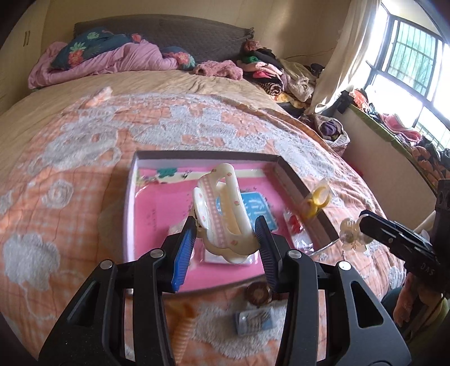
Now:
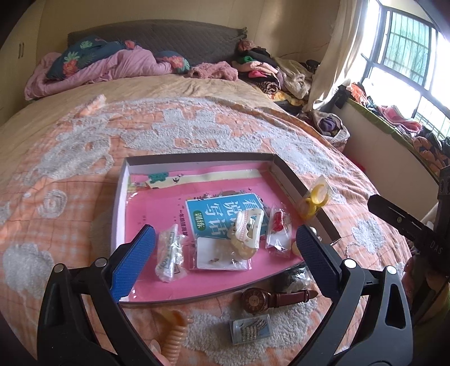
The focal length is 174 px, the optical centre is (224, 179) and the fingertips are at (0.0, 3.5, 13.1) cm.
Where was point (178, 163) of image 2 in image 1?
[186, 159]
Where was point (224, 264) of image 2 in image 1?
[231, 258]
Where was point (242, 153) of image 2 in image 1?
[247, 153]
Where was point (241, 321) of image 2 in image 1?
[247, 313]
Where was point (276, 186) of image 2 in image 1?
[279, 186]
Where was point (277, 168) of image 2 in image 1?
[281, 169]
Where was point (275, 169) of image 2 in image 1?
[279, 170]
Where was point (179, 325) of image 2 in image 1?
[188, 316]
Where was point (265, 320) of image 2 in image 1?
[269, 313]
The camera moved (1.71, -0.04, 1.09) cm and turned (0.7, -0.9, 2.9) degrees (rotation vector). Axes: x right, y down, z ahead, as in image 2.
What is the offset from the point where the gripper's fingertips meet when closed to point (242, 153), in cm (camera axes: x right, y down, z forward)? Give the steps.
Match in image 1: (247, 153)
Lens distortion: small
With the camera's turn undone = (247, 153) rotated by (-0.7, 0.9, -2.9) degrees = (248, 154)
Shift in x = 248 − 242 = 6 px, too small to triangulate
Depth by eye ≈ 33.7 cm
Right of the camera ≈ 3.5 cm
Down from the camera ≈ -5.2 cm
Offset = (right, down, depth) − fingertips = (3.5, -5.2, 33.7) − (0.0, 3.5, 13.1) = (3.5, -8.7, 20.6) cm
Between the fingers? no
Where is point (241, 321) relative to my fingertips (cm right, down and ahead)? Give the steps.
Match in image 1: (247, 313)
Lens distortion: too large to triangulate
Depth by eye ≈ 13.6 cm
Right of the camera ≈ 1.8 cm
Down from the camera ≈ 14.8 cm
Offset = (right, down, depth) − fingertips = (1.8, 14.8, 13.6) − (0.0, 3.5, 13.1) = (1.8, 11.3, 0.5) cm
Between the fingers? no
